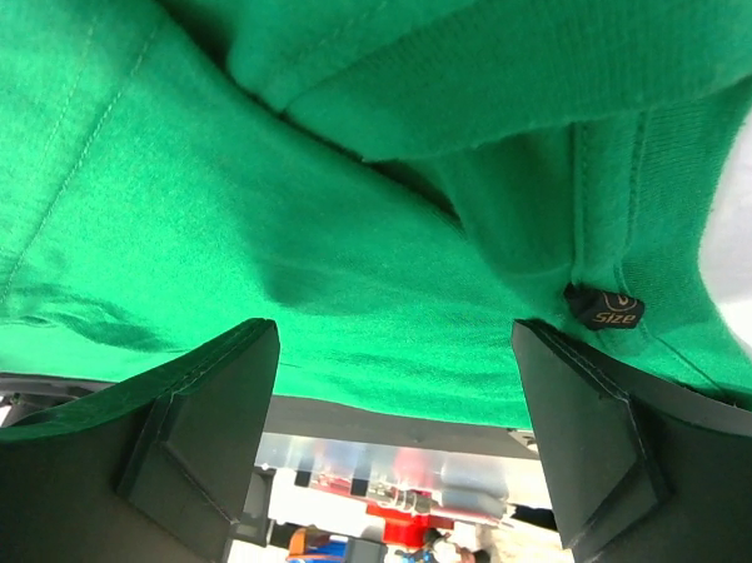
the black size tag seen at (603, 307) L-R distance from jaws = 5.1 cm right
